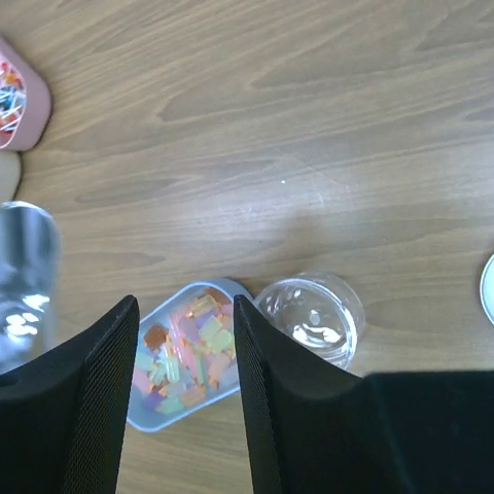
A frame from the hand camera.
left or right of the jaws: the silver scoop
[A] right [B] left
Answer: [B]
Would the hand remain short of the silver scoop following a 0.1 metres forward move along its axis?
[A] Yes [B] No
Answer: [B]
